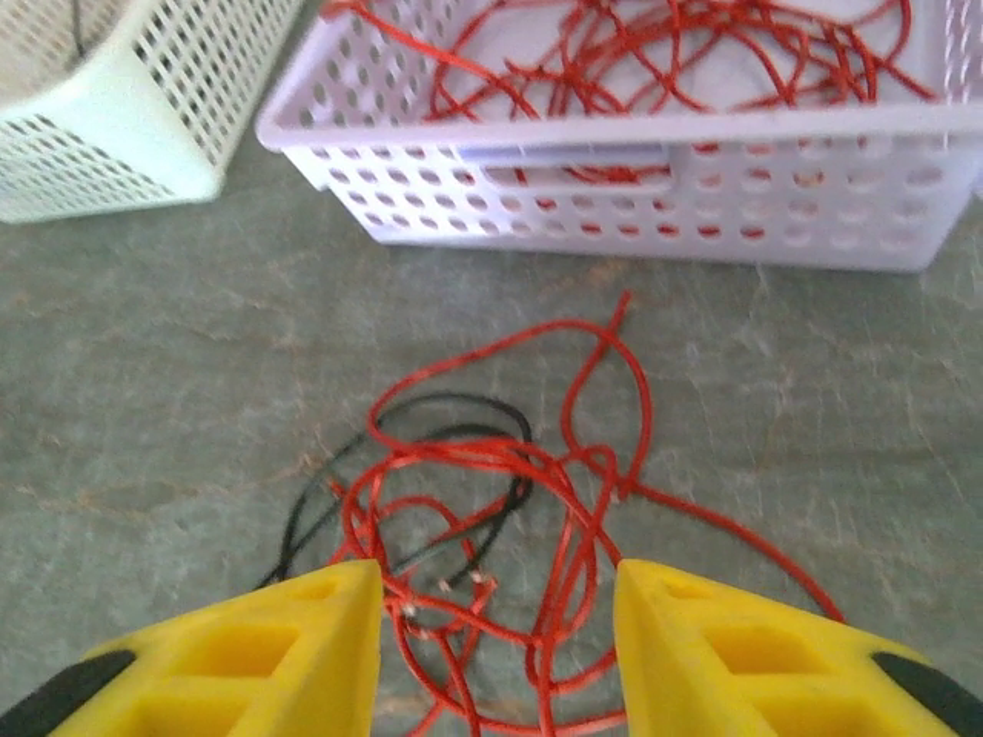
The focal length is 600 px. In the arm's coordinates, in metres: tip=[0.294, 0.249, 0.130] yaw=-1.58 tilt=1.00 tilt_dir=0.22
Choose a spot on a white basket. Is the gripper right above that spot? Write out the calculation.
White basket: pixel (845, 188)
Where the gripper would land: (619, 641)
Error right in the picture: about 0.087 m
Error up in the picture: about 0.119 m
Picture right, in the arm's axes = (cos(yaw), sin(yaw)) = (cos(-1.58), sin(-1.58)) = (-0.009, -1.000)
Picture up, in the arm's axes = (-sin(yaw), cos(yaw)) = (1.000, -0.009)
Move = error right * picture right + error up * picture up = 0.087 * (-0.009, -1.000) + 0.119 * (1.000, -0.009) = (0.118, -0.088) m
New position = tip + move = (0.294, 0.249) + (0.118, -0.088) = (0.412, 0.161) m
Distance to move = sqrt(0.118^2 + (-0.088)^2) = 0.147 m
Lined up (within 0.02 m)? 0.147 >= 0.02, so no
